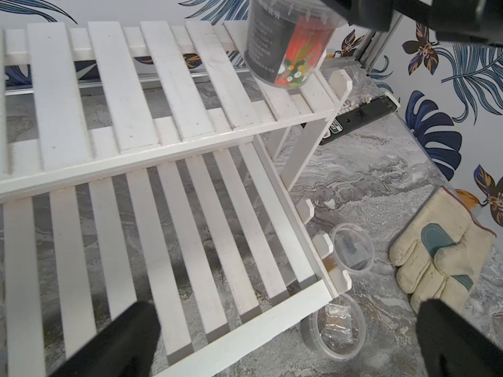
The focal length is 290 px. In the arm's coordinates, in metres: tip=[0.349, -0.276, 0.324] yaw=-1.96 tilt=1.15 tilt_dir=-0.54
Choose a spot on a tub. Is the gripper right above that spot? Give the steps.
Tub: pixel (284, 29)
Spot straight below the gripper: (221, 361)
Error right in the image ≈ -0.006 m, ignoring height (the point only appears right of the landing spot because of the viewpoint)
Error up in the image ≈ 0.146 m
Image right, in the arm's axes = (cos(yaw), sin(yaw)) = (cos(-1.96), sin(-1.96)) = (-0.379, -0.925)
Image up, in the arm's axes = (-sin(yaw), cos(yaw)) = (0.925, -0.379)
Move = error right × image right + error up × image up = -0.006 × (-0.379, -0.925) + 0.146 × (0.925, -0.379) = (0.137, -0.050) m
New position = tip + move = (0.349, -0.276) + (0.137, -0.050) = (0.486, -0.326) m
Length of the move = √(0.137² + (-0.050)²) = 0.146 m
Lined up (within 0.02 m)? 0.146 ≥ 0.02, so no
